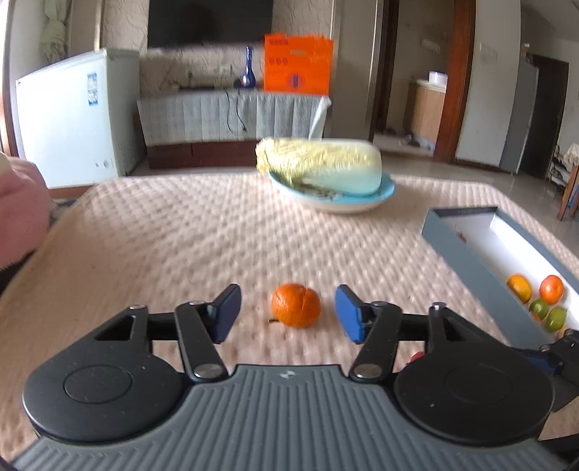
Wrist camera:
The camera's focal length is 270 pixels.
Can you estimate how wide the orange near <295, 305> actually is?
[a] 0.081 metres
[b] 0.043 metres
b
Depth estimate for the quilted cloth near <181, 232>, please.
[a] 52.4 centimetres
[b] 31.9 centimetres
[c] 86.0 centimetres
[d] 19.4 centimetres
b
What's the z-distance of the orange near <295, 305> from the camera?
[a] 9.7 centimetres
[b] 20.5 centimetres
b
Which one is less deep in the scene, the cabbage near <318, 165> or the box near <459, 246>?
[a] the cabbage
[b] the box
b
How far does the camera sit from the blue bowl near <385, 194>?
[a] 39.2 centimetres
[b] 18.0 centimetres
a
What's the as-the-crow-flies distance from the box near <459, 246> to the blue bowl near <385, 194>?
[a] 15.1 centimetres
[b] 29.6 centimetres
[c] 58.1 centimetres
a
